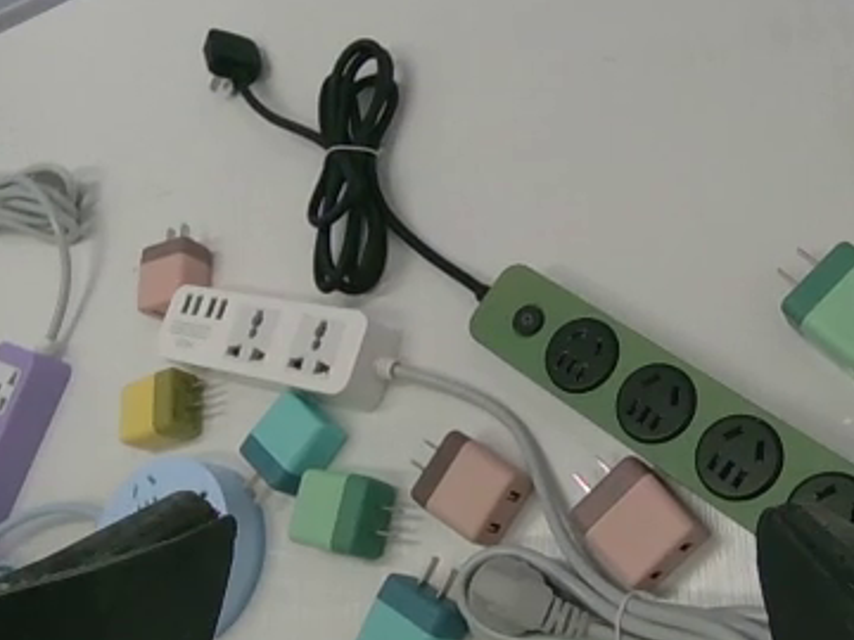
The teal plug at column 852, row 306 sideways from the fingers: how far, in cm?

14.6cm to the right, approximately.

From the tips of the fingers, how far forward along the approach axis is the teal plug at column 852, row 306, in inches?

About 7.6in.

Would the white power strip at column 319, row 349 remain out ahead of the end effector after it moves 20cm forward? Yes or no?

yes

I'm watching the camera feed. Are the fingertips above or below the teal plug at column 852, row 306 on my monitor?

The fingertips appear below the teal plug at column 852, row 306 in the photo.

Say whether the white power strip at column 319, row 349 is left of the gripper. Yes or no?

yes

